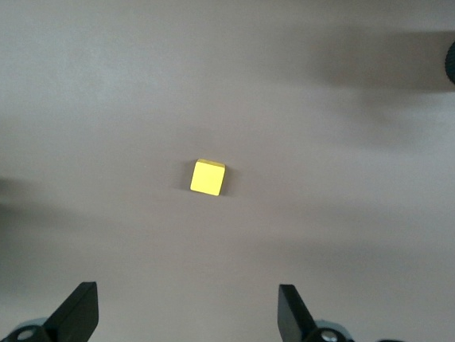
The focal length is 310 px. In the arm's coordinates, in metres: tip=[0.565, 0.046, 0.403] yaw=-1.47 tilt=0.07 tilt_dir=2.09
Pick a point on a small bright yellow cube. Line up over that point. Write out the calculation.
Small bright yellow cube: at (208, 172)
Spot straight below the gripper: (216, 184)
Offset right in the image ≈ -0.014 m
Offset up in the image ≈ 0.020 m
Image right, in the arm's axes = (cos(yaw), sin(yaw)) = (cos(-1.47), sin(-1.47)) = (0.101, -0.995)
Image up, in the arm's axes = (-sin(yaw), cos(yaw)) = (0.995, 0.101)
Move = offset right × image right + offset up × image up = -0.014 × (0.101, -0.995) + 0.020 × (0.995, 0.101) = (0.018, 0.016) m
Goal = tip + move = (0.565, 0.046) + (0.018, 0.016) = (0.583, 0.062) m
Length of the move = √(0.018² + 0.016²) = 0.024 m
Lined up to begin with (within 0.02 m)? 0.024 ≥ 0.02, so no
